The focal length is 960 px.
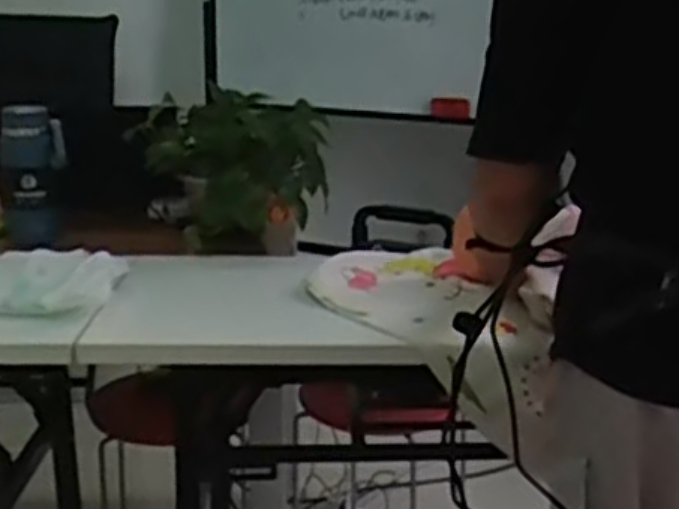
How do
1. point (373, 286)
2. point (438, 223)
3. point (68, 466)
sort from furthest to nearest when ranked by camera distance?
point (438, 223)
point (68, 466)
point (373, 286)

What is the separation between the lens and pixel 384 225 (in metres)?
1.866

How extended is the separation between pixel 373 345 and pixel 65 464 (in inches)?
28.87

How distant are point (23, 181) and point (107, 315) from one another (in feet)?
1.501

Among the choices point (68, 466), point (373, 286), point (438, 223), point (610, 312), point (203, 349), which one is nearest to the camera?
point (610, 312)

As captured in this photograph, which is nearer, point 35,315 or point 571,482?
point 571,482

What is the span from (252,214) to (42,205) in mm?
352

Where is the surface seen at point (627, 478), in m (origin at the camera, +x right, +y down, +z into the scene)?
(0.267, 0.208, 0.879)

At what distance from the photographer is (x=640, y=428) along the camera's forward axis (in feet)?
2.841

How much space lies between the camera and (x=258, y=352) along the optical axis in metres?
1.205

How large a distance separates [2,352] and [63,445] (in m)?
0.456

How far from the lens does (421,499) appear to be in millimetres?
1883

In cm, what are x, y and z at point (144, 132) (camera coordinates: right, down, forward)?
(-33.0, -20.7, 163.4)

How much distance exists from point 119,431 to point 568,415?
40.21 inches

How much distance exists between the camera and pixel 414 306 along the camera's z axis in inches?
50.28

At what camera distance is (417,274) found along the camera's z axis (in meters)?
1.413

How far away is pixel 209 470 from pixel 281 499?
36.2 centimetres

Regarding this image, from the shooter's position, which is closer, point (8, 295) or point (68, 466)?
point (8, 295)

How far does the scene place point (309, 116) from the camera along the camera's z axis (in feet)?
5.078

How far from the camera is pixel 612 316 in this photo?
841 millimetres

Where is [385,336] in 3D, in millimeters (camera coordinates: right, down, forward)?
(57, 100, 1176)

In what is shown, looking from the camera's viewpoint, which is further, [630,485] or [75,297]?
[75,297]

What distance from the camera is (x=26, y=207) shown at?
160.9cm
